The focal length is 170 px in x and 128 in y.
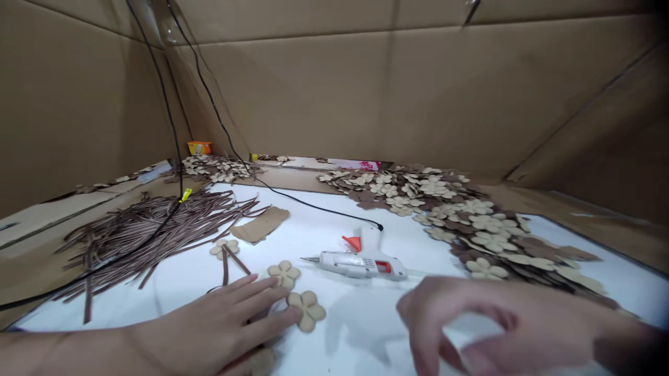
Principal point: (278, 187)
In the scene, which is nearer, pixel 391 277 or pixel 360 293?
pixel 360 293

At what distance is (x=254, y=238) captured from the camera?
0.965 feet

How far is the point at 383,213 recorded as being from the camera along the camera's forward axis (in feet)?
1.229

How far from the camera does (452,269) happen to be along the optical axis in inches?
9.69

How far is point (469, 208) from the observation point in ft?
1.152

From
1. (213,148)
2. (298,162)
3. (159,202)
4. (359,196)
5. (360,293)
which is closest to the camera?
(360,293)

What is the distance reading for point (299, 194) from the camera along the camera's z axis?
0.445m

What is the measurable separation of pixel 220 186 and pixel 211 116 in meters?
0.316

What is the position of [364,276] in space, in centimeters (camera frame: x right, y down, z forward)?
(11.5, 15.9, 22.2)

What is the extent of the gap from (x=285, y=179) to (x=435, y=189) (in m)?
0.371

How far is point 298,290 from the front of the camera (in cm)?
21.2

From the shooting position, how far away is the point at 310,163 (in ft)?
2.206

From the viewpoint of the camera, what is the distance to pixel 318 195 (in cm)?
43.9

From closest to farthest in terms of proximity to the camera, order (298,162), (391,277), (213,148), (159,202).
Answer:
(391,277)
(159,202)
(213,148)
(298,162)

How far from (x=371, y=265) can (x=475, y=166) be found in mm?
592

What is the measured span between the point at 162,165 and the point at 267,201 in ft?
1.545

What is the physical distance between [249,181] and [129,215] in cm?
29.8

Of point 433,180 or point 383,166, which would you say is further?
point 383,166

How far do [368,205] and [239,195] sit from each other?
0.326 metres

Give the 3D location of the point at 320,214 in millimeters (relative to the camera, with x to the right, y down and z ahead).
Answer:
(92, 79, 363)

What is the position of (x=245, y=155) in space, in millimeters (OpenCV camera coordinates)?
(-127, -160, 623)

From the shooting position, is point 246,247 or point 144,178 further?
point 144,178

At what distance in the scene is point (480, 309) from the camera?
4.43 inches
